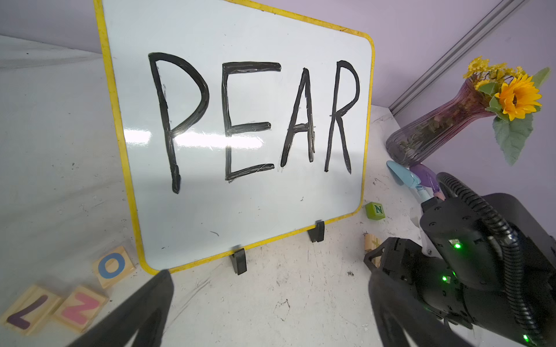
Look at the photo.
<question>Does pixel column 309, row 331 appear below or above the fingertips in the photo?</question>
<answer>below</answer>
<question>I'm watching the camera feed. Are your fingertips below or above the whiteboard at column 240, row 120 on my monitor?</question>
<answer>below</answer>
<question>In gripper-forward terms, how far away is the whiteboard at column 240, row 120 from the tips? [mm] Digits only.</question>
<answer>172</answer>
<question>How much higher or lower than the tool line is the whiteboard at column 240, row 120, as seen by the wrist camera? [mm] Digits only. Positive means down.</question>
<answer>-33</answer>
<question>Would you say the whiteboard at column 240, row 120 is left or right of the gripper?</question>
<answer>left</answer>
